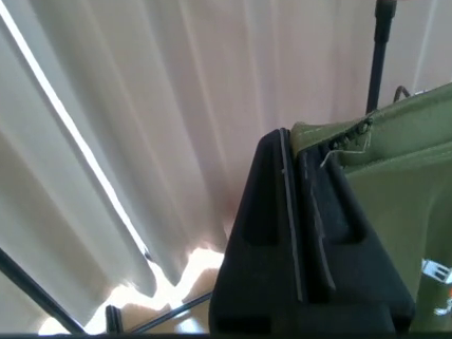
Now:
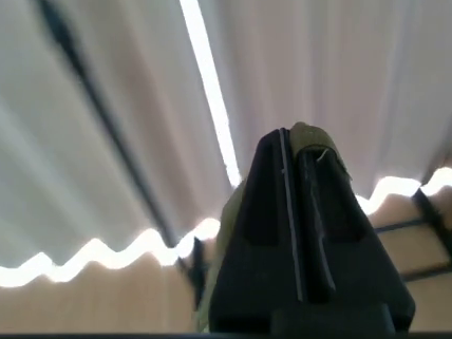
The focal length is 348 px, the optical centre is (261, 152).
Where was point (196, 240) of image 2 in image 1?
[113, 308]
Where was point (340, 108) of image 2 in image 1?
[226, 153]
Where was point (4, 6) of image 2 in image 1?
out of view
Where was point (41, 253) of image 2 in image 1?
out of view
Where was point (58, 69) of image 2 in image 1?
out of view
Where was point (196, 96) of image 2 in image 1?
[75, 170]
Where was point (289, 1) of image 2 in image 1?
[151, 69]
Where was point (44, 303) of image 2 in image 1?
out of view
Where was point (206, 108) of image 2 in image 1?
[88, 179]
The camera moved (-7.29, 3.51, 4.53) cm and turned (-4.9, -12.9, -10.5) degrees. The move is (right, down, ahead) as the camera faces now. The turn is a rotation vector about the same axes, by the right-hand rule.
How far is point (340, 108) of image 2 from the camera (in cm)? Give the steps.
Match in image 1: (226, 153)
Lens distortion: small
With the camera's turn undone = (226, 153) rotated by (4.9, 12.9, 10.5) degrees = (307, 124)
Disparity in x = 307 - 340 = -33 px
Pixels from centre = 307 - 261 = 46 px
Depth = (focal length * move right - pixels from centre * move ahead) / disparity = (348 * (-7.29) - 46 * 4.53) / (-33) = (-2536.92 - 208.38) / (-33) = -2745.3 / (-33) = 83.2 cm
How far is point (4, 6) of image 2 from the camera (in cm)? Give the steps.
Match in image 1: out of view, so can't triangulate
Depth by eye: about 56.2 cm
